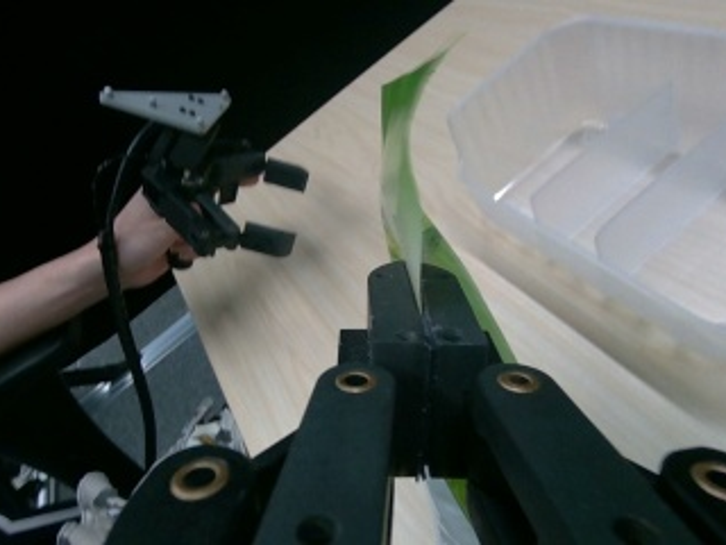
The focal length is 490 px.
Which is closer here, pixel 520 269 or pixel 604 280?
pixel 604 280

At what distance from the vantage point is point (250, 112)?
1.140 m

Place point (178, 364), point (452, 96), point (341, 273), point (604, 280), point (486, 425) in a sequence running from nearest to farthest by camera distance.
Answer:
point (486, 425), point (604, 280), point (341, 273), point (452, 96), point (178, 364)

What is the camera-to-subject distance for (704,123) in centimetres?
32.6

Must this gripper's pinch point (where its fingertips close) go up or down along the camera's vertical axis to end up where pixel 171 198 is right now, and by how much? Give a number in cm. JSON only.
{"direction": "up", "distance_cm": 6.1}

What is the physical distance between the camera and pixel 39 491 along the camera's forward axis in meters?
1.247

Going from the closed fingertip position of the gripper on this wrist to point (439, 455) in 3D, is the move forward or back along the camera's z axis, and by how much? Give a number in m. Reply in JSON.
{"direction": "back", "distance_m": 0.030}

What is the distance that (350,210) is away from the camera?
19.43 inches

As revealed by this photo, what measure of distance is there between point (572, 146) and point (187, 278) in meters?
0.410

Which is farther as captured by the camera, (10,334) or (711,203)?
(10,334)

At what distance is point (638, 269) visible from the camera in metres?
0.317

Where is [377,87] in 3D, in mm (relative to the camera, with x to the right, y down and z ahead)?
(19, -234, 624)

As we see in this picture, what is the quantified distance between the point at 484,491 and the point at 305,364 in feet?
1.088

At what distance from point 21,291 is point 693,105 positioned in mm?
522

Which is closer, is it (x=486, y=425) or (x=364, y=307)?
(x=486, y=425)

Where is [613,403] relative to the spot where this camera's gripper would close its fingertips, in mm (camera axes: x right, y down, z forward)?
(132, 67, 163)

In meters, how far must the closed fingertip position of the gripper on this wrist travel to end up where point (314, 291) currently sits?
0.336

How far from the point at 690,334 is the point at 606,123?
210 millimetres

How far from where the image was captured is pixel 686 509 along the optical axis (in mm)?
54

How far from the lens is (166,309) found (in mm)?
1616

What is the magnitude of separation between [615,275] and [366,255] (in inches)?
8.66

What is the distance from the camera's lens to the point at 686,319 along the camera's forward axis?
24.5cm

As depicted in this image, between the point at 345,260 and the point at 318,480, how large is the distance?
39.8 centimetres

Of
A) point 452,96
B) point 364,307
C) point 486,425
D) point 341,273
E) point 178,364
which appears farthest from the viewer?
point 178,364

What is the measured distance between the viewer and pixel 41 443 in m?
0.459

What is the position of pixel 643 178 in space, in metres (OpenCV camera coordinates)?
(0.204, -0.069, 0.356)

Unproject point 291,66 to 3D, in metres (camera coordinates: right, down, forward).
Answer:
(-0.166, -0.477, 1.142)
